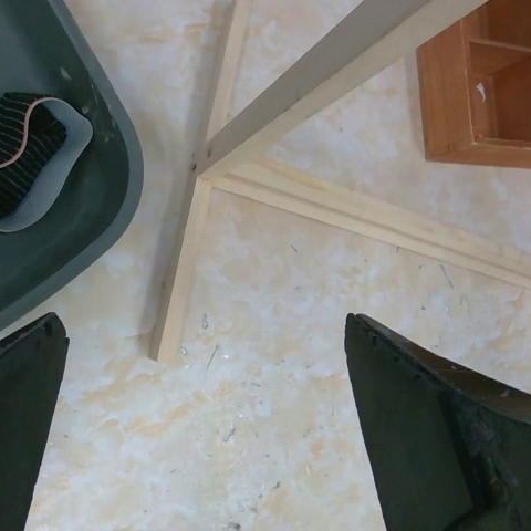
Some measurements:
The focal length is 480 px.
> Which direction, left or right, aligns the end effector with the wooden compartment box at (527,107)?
right
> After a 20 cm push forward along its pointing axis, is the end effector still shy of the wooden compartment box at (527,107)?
yes
